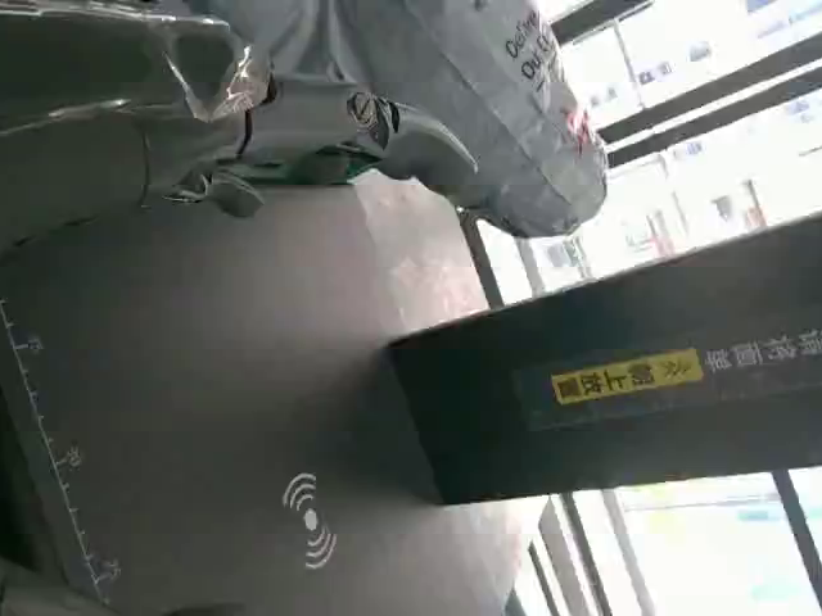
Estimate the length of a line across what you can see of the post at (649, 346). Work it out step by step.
Real size: about 13.2 cm
Edges: (628, 274), (688, 477)
Size in the image = sqrt((688 - 628)^2 + (477 - 274)^2) = 212 px
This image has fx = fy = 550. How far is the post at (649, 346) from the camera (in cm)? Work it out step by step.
Depth = focal length * real size / size in the image = 550 * 13.2 / 212 = 34.2 cm
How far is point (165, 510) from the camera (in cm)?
24.2
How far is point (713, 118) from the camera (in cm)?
225.2
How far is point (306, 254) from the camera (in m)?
0.42
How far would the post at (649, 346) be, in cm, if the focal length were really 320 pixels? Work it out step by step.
Depth = focal length * real size / size in the image = 320 * 13.2 / 212 = 19.9 cm
